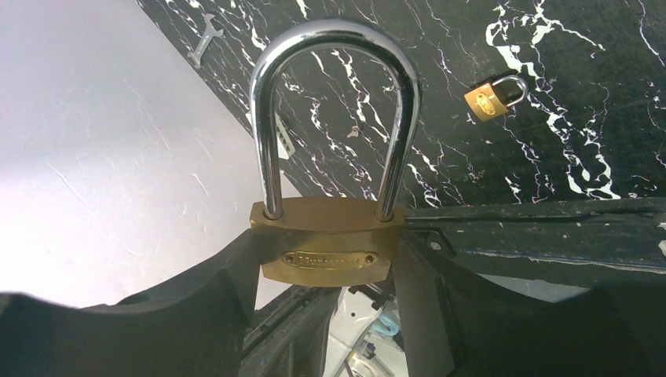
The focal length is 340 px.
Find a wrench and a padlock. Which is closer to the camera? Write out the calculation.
Wrench: pixel (211, 33), depth ≈ 56.9 cm
Padlock: pixel (329, 236), depth ≈ 12.5 cm
Compare the depths: 12.5 < 56.9
Answer: padlock
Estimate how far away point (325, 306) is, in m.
0.178
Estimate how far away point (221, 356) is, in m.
0.086
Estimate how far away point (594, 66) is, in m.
0.273
